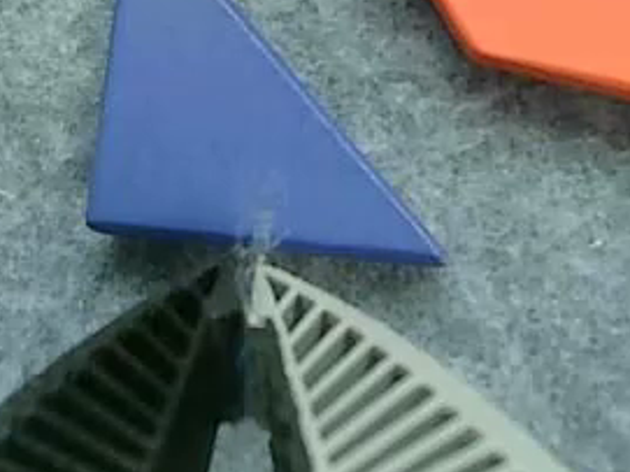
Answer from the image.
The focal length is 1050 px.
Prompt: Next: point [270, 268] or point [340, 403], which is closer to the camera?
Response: point [340, 403]

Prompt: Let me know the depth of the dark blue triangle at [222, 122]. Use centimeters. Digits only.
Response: 13

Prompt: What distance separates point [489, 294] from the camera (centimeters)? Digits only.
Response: 14

